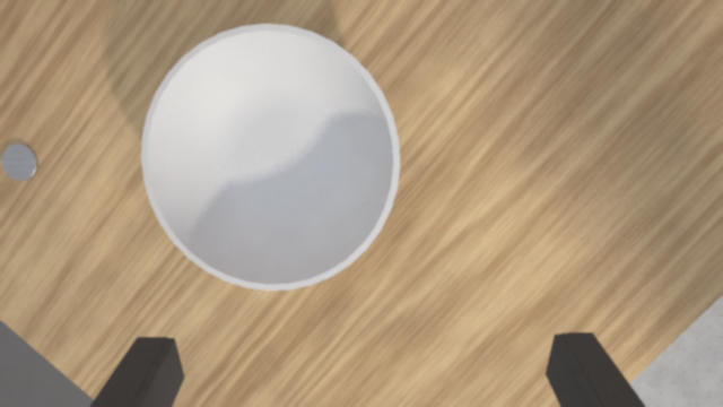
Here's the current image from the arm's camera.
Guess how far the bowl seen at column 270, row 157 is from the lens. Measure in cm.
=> I'd say 23.8 cm.
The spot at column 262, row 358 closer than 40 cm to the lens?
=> yes
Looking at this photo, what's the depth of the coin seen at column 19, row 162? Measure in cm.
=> I'd say 25.5 cm.
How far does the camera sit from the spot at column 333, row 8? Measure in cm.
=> Roughly 23.1 cm from the viewpoint.
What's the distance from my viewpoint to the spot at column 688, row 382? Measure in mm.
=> 1059 mm or so.
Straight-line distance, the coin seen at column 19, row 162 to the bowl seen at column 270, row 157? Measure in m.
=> That's roughly 0.146 m.
